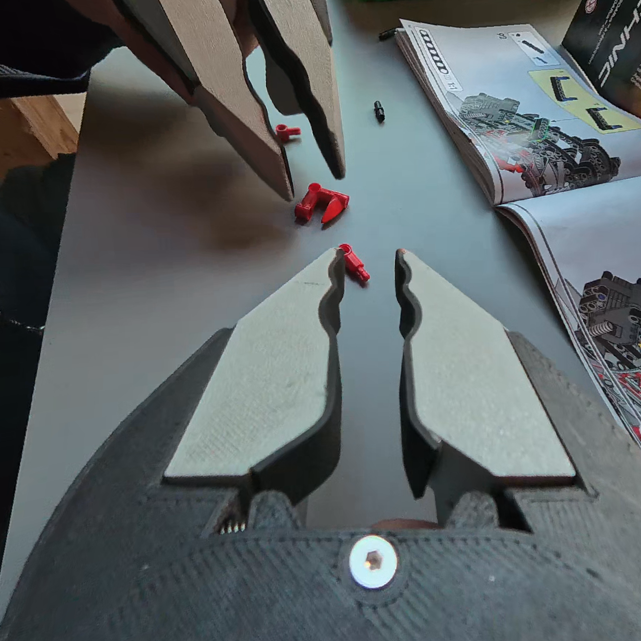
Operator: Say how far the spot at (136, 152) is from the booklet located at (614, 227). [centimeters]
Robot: Close to 28.1 centimetres.
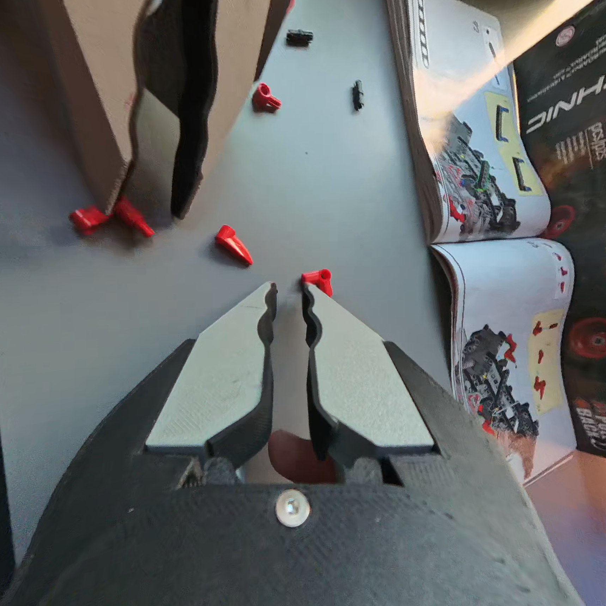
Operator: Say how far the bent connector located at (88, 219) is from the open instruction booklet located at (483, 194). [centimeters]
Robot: Close to 24.2 centimetres.
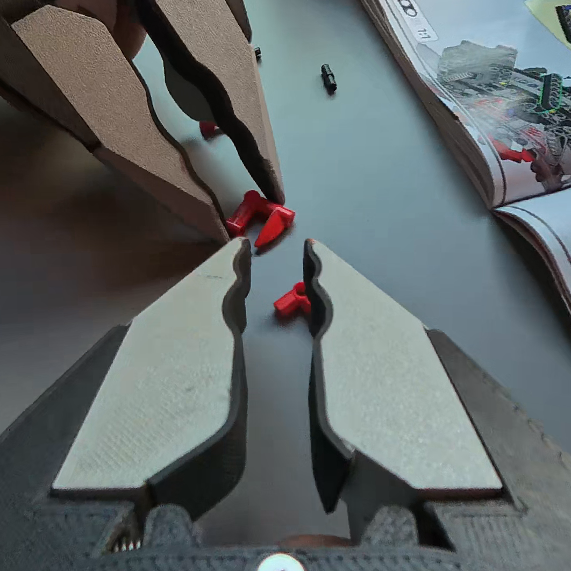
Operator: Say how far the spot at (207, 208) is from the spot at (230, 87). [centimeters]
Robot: Close to 4.6 centimetres.
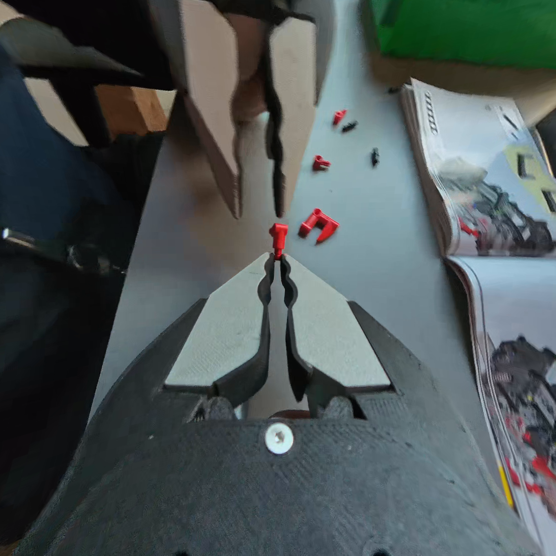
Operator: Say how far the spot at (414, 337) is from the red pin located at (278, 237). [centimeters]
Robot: Close to 11.6 centimetres.
